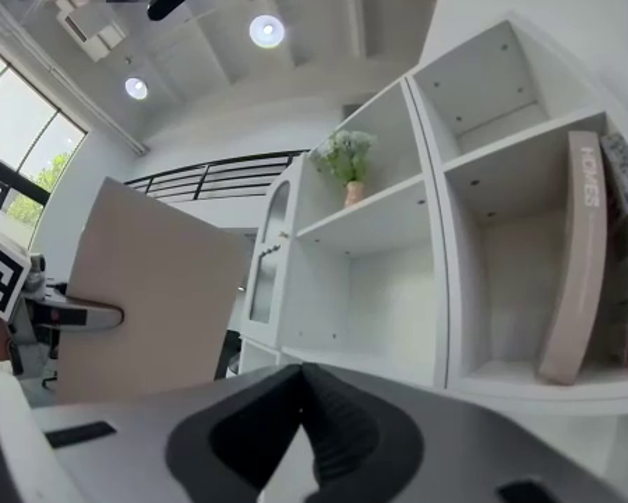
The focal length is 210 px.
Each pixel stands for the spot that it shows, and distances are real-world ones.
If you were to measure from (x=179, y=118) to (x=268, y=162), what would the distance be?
10.871 ft

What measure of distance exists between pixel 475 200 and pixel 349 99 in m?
3.22

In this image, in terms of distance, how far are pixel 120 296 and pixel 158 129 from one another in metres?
6.20

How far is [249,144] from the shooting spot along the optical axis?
3.00m

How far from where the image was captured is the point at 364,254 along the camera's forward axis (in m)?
0.68

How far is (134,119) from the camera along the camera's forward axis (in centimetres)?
371.9

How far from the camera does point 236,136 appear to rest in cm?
313.5

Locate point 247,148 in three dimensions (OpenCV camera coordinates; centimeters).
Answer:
(-101.4, -159.5, 298.2)

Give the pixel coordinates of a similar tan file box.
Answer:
(575,261)

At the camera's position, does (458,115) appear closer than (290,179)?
Yes

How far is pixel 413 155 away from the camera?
1.939ft

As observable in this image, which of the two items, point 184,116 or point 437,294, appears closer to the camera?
point 437,294

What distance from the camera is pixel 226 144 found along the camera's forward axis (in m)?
3.15

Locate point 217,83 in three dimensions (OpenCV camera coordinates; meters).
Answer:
(-2.001, -3.563, 3.492)

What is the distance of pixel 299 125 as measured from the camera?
2.82m

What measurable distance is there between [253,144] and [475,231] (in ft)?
10.88

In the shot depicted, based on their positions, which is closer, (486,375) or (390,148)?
(486,375)

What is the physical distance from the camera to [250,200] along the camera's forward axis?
8.810ft
